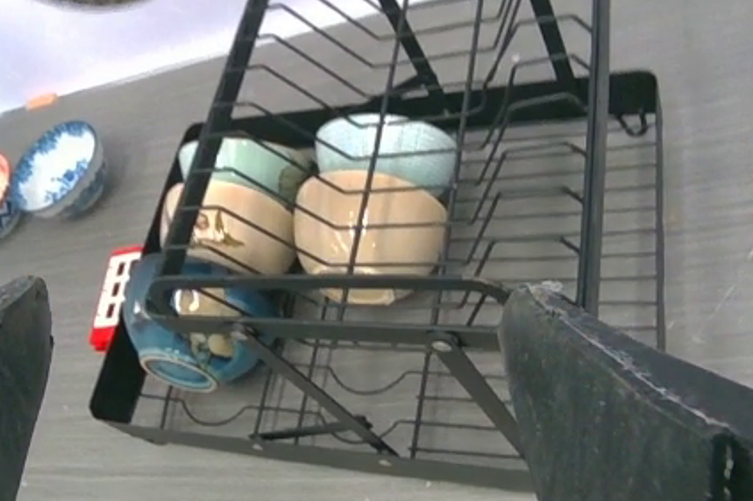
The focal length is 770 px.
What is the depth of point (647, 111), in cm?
55.6
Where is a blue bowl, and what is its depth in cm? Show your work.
Pixel: (61, 178)
Edge pixels: (27, 211), (100, 139)
Span in pixels = √((100 - 27)² + (211 - 139)²) = 103 px
Physical span ≈ 11.5 cm
Distance = focal length × physical span / span in pixels = 770 × 11.5 / 103 = 86.0 cm
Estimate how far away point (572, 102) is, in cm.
56.4
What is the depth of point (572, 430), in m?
0.11
